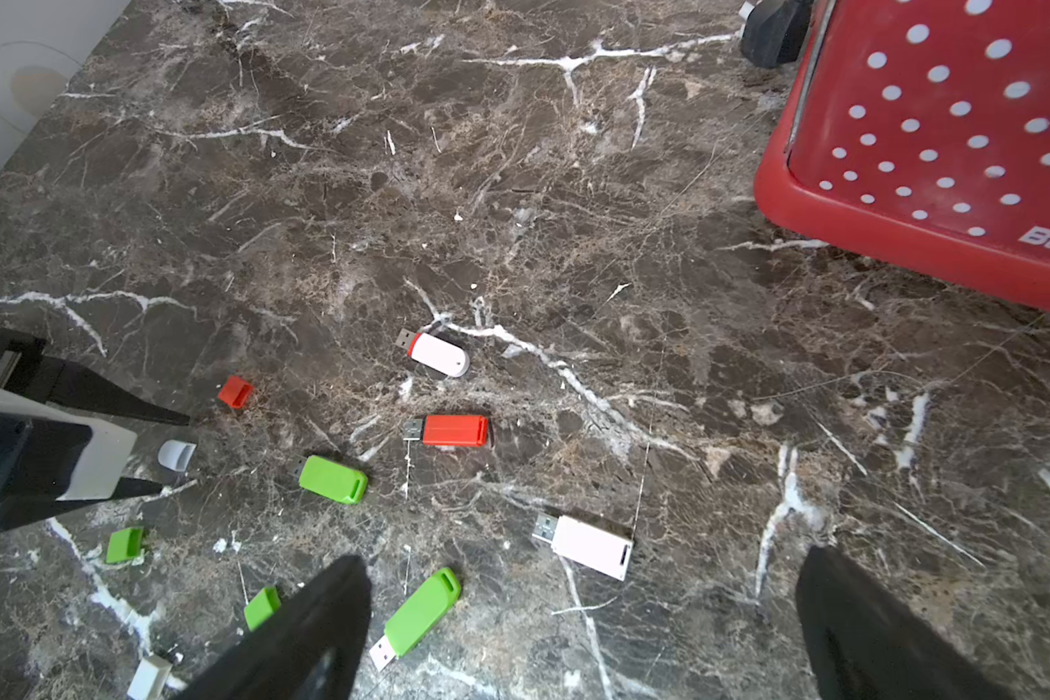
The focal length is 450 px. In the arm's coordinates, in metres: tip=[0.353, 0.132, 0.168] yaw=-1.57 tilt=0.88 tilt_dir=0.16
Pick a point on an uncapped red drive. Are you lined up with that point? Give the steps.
Uncapped red drive: at (454, 429)
Going straight down, the gripper lands at: (645, 543)
Error right in the image ≈ -0.113 m
Error up in the image ≈ 0.056 m
Image right, in the arm's axes = (cos(yaw), sin(yaw)) = (cos(-1.57), sin(-1.57)) = (0.001, -1.000)
Image up, in the arm's axes = (-sin(yaw), cos(yaw)) = (1.000, 0.001)
Move = error right × image right + error up × image up = -0.113 × (0.001, -1.000) + 0.056 × (1.000, 0.001) = (0.056, 0.113) m
Target = tip + move = (0.353, 0.132) + (0.056, 0.113) = (0.409, 0.245) m
Length of the move = √(0.056² + 0.113²) = 0.126 m
Lined up (within 0.02 m)? 0.126 ≥ 0.02, so no
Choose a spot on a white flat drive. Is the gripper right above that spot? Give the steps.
White flat drive: at (591, 546)
Going straight down, the gripper lands at: (645, 543)
Error right in the image ≈ -0.029 m
Error up in the image ≈ -0.001 m
Image right, in the arm's axes = (cos(yaw), sin(yaw)) = (cos(-1.57), sin(-1.57)) = (0.001, -1.000)
Image up, in the arm's axes = (-sin(yaw), cos(yaw)) = (1.000, 0.001)
Move = error right × image right + error up × image up = -0.029 × (0.001, -1.000) + (-0.001) × (1.000, 0.001) = (-0.001, 0.029) m
Target = tip + move = (0.353, 0.132) + (-0.001, 0.029) = (0.352, 0.161) m
Length of the move = √((-0.001)² + 0.029²) = 0.029 m
Lined up (within 0.02 m)? 0.029 ≥ 0.02, so no
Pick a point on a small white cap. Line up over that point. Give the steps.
Small white cap: at (147, 679)
Going straight down, the gripper lands at: (645, 543)
Error right in the image ≈ -0.293 m
Error up in the image ≈ -0.073 m
Image right, in the arm's axes = (cos(yaw), sin(yaw)) = (cos(-1.57), sin(-1.57)) = (0.001, -1.000)
Image up, in the arm's axes = (-sin(yaw), cos(yaw)) = (1.000, 0.001)
Move = error right × image right + error up × image up = -0.293 × (0.001, -1.000) + (-0.073) × (1.000, 0.001) = (-0.073, 0.293) m
Target = tip + move = (0.353, 0.132) + (-0.073, 0.293) = (0.280, 0.425) m
Length of the move = √((-0.073)² + 0.293²) = 0.302 m
Lined up before the move (within 0.02 m)? 0.302 ≥ 0.02, so no
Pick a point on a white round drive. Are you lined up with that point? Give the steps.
White round drive: at (441, 353)
Going straight down, the gripper lands at: (645, 543)
Error right in the image ≈ -0.129 m
Error up in the image ≈ 0.103 m
Image right, in the arm's axes = (cos(yaw), sin(yaw)) = (cos(-1.57), sin(-1.57)) = (0.001, -1.000)
Image up, in the arm's axes = (-sin(yaw), cos(yaw)) = (1.000, 0.001)
Move = error right × image right + error up × image up = -0.129 × (0.001, -1.000) + 0.103 × (1.000, 0.001) = (0.103, 0.129) m
Target = tip + move = (0.353, 0.132) + (0.103, 0.129) = (0.456, 0.261) m
Length of the move = √(0.103² + 0.129²) = 0.165 m
Lined up (within 0.02 m)? 0.165 ≥ 0.02, so no
